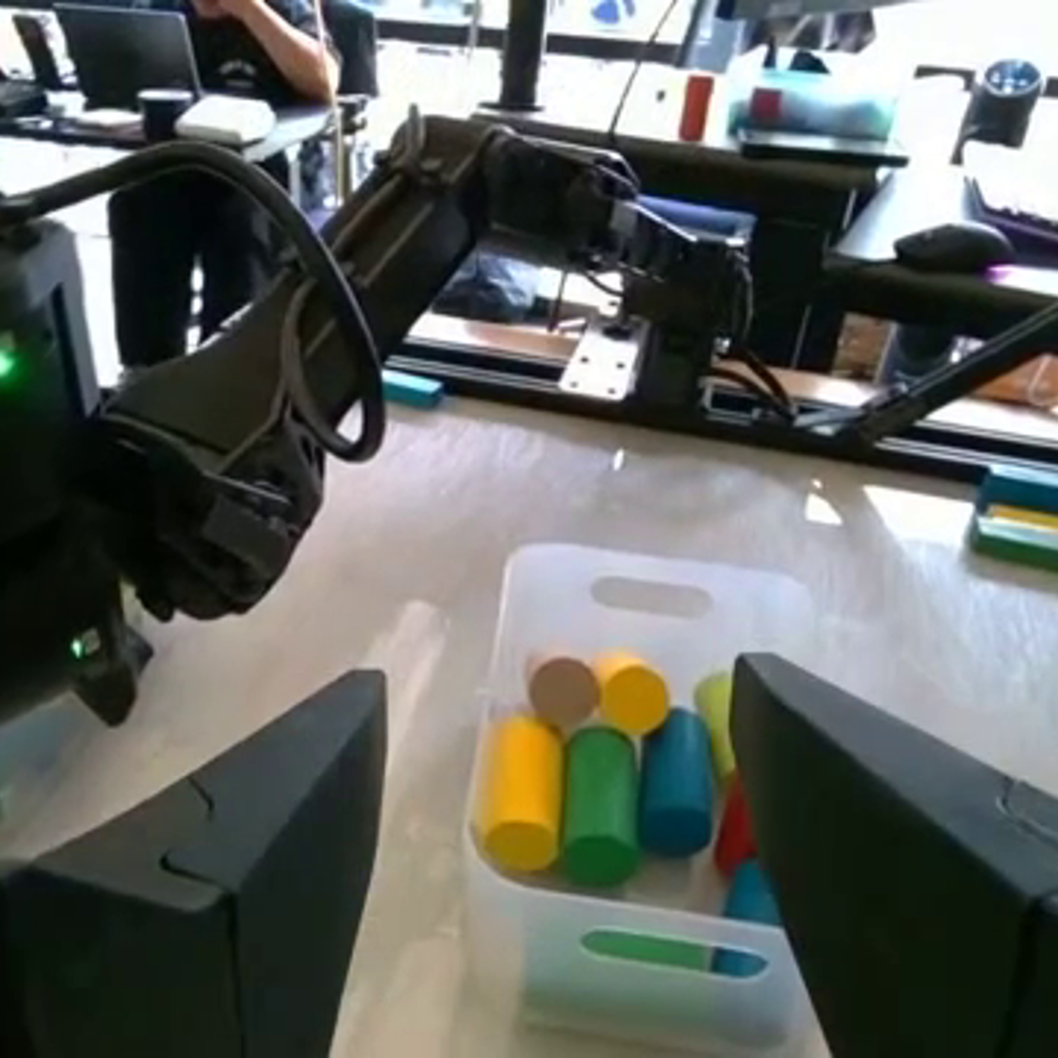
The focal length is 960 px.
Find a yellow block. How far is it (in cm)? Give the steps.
Position in the image: (524, 768)
Edge pixels: (482, 791), (558, 795)
Size in the image = sqrt((558 - 482)^2 + (795 - 791)^2) = 76 px
True size: about 3.0 cm
Depth = focal length * true size / size in the image = 960 * 3.0 / 76 = 37.9 cm
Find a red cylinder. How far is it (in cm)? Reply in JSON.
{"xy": [733, 853], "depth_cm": 37.0}
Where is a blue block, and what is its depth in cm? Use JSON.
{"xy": [1021, 486], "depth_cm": 63.7}
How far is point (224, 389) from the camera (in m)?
0.303
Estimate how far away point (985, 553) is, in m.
0.618
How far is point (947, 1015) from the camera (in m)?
0.066
